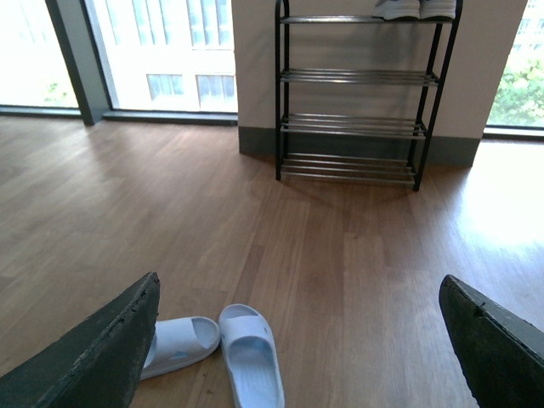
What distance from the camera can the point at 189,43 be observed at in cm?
162.6

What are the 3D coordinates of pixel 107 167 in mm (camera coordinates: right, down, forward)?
(-639, -159, 1308)

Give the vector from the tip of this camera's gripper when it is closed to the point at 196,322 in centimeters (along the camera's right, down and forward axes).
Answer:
(-15.7, 20.5, 56.9)

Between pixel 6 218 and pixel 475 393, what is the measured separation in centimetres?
126.8

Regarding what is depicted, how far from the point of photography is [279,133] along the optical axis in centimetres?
119.0

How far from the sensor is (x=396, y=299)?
2.478 feet

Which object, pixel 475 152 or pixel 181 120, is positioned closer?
pixel 475 152

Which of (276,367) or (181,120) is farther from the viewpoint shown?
(181,120)

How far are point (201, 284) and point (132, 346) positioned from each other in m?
0.744

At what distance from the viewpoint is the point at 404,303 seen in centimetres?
74.6

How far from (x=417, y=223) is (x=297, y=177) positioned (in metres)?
0.450

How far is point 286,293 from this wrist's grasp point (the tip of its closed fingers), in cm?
69.4

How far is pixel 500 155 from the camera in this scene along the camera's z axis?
138.0 centimetres

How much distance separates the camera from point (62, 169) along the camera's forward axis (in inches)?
50.76

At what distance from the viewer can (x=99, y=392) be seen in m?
0.070

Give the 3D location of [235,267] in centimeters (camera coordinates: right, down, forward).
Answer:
(-9.3, 14.8, 84.5)

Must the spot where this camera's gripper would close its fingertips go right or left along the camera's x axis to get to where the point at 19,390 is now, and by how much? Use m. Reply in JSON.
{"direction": "left", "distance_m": 0.051}

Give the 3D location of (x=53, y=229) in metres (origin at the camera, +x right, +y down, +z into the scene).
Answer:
(-0.632, 0.064, 0.972)

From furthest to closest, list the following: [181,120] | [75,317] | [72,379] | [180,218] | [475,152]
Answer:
[181,120], [475,152], [180,218], [75,317], [72,379]

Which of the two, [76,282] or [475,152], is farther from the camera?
[475,152]

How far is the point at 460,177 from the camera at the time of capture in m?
1.239

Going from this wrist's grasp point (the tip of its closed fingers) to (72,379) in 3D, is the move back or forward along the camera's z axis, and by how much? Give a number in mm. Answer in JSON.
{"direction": "back", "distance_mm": 39}

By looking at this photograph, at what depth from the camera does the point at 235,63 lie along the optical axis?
48.71 inches

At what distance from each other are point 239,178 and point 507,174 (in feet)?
3.254

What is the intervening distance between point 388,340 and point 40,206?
1.085 m

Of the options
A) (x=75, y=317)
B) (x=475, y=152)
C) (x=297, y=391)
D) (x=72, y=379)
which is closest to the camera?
(x=72, y=379)

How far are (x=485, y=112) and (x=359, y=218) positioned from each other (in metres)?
0.618
